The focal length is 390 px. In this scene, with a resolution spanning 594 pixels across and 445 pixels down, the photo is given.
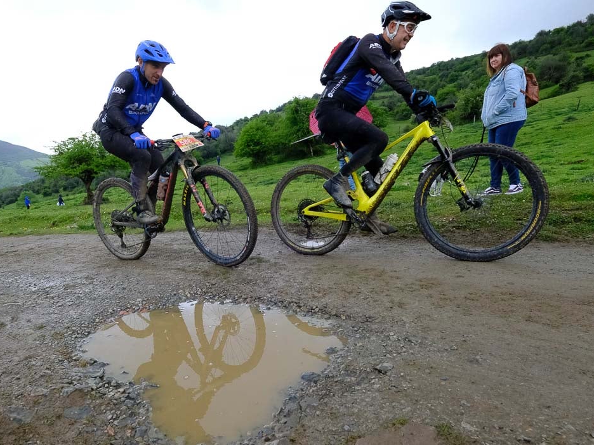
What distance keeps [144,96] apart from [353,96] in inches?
108

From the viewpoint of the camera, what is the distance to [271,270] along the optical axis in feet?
14.6

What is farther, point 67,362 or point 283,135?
point 283,135

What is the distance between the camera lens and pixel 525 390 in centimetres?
204

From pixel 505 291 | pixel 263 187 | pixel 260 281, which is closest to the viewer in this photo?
pixel 505 291

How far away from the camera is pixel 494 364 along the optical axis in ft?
7.55

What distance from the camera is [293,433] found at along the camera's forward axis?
5.84 ft

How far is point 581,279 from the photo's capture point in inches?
143

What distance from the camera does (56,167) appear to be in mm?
37156

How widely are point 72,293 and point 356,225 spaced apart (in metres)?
3.45

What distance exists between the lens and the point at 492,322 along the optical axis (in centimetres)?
284

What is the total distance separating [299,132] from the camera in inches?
2473

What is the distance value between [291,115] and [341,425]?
66325 mm

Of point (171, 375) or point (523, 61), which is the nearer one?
point (171, 375)

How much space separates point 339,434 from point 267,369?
797mm

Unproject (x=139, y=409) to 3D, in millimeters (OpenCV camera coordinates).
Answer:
(-886, 1049, 1995)

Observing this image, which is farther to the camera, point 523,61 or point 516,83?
point 523,61

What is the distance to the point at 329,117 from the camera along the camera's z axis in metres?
4.95

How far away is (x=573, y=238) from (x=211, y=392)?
4563 mm

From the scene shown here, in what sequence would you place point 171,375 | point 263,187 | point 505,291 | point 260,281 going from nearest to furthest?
point 171,375
point 505,291
point 260,281
point 263,187

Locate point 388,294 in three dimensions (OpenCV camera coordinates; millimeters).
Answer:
(779, 642, 3479)

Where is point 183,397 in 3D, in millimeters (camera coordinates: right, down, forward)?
(-673, 1033, 2136)

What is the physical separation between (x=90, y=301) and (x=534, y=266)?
4442 millimetres
